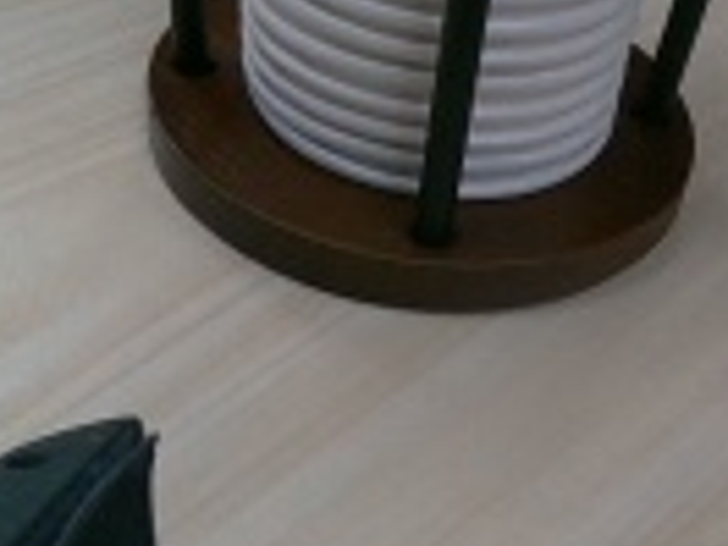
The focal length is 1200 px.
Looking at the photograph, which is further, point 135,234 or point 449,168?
point 135,234

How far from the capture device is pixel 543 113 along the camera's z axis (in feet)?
0.683

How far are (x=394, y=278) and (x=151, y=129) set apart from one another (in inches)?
2.31

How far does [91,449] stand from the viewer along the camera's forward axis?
9.0 cm

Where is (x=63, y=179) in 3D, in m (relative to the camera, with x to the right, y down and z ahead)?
(-0.053, -0.016, 0.225)

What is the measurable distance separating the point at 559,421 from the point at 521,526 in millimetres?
24

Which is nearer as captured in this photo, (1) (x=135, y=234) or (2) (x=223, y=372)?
(2) (x=223, y=372)

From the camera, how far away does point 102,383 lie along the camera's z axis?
0.619 feet

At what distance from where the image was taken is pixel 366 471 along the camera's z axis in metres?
0.181

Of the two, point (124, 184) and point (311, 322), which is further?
point (124, 184)

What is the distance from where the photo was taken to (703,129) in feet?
0.879

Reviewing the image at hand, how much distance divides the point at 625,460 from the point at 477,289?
40 mm

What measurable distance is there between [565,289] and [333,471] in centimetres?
5.9

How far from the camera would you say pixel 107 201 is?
8.76 inches

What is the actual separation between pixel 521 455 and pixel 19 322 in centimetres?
8.2

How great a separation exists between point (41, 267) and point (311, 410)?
0.053 m

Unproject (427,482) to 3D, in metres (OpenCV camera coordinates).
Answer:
(0.010, 0.032, 0.180)

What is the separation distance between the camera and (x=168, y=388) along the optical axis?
0.619 ft

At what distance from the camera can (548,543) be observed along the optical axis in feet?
0.569

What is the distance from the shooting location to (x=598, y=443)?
0.190m

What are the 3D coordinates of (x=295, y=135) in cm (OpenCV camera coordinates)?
(-1.2, -2.4, 21.9)
